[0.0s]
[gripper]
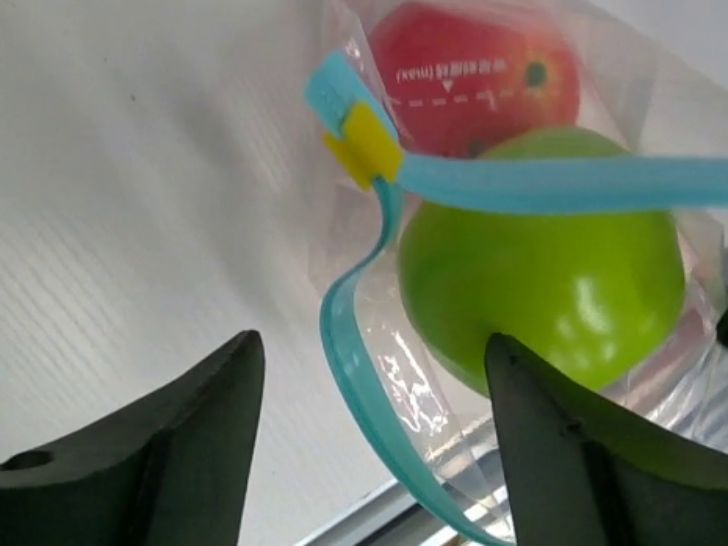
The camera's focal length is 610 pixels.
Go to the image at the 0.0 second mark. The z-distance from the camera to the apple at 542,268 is 141 mm.
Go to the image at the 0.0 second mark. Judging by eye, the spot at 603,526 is 73 mm from the camera.
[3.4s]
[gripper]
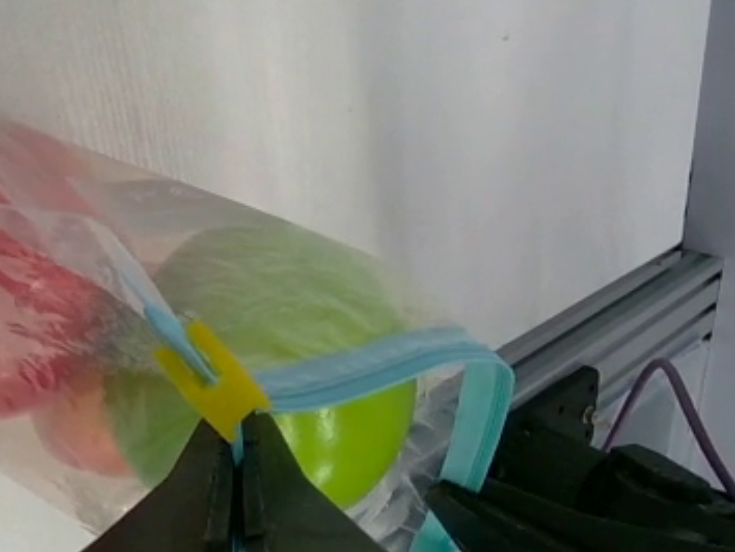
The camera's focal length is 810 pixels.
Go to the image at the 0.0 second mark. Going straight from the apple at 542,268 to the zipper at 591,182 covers 32 mm.
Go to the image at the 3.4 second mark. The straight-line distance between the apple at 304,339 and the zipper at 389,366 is 20 mm.
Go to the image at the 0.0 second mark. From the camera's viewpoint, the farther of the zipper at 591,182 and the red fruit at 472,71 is the red fruit.
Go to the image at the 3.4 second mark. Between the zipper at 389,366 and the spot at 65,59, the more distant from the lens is the spot at 65,59.
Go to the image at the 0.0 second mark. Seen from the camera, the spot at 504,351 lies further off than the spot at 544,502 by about 34 mm.
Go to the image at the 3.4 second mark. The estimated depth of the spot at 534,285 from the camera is 535 mm.
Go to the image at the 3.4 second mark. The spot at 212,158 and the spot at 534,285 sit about 272 mm from each other.
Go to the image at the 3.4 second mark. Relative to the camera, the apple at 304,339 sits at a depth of 178 mm.
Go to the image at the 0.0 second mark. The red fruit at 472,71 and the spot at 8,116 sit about 171 mm from each other.
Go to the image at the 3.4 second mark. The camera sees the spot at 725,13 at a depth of 675 mm.
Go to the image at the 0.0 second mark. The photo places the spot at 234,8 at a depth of 245 mm.
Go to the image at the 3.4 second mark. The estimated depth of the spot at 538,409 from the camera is 560 mm.
